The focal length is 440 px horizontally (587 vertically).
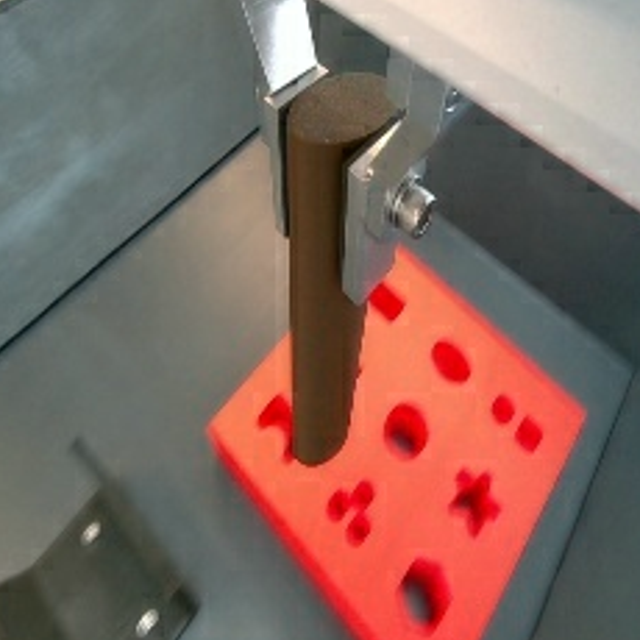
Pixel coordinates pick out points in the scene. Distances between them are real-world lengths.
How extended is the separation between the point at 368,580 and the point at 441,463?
92 mm

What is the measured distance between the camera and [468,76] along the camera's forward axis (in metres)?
0.073

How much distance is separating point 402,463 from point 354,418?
0.047 meters

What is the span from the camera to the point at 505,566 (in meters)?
0.321

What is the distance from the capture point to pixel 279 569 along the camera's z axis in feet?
1.180

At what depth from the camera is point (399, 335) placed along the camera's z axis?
15.85 inches

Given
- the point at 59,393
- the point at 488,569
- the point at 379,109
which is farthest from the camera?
the point at 59,393

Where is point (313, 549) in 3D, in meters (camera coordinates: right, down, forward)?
(-0.005, 0.128, 0.320)

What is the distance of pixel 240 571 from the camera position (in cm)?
35.7

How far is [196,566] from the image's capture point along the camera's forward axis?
1.174 ft

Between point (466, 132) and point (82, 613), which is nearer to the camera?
point (82, 613)

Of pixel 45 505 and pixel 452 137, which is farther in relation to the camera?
pixel 452 137

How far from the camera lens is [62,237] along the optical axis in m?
0.458

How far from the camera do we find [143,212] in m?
0.504

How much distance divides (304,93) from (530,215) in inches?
15.99

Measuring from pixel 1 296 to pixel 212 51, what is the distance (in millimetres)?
327

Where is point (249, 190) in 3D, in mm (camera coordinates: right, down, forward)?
(-88, -121, 540)

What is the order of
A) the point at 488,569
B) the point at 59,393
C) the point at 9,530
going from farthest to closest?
the point at 59,393 > the point at 9,530 > the point at 488,569

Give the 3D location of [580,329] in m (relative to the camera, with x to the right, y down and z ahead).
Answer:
(0.282, 0.008, 0.473)

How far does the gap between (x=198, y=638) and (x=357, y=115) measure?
332 millimetres

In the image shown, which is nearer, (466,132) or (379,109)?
(379,109)

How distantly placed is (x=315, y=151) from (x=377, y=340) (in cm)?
28.9

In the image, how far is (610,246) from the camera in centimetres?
42.7
